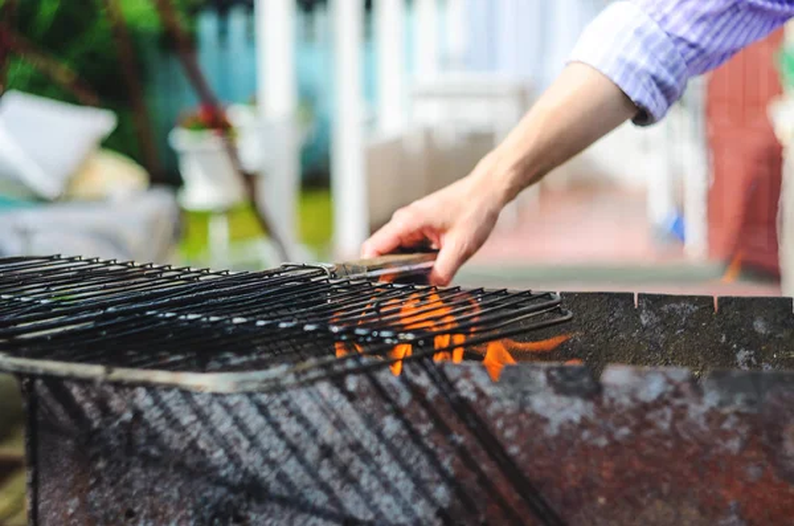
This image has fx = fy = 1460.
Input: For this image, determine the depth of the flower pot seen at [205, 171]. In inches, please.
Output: about 179.8 in
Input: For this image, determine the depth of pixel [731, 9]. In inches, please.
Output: about 77.5 in
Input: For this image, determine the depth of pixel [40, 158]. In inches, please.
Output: about 154.9 in
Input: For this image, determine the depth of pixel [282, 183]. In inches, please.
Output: about 186.5 in
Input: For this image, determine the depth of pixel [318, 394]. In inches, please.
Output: about 74.1 in
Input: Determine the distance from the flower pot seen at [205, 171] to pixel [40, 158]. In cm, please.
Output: about 72.8 cm
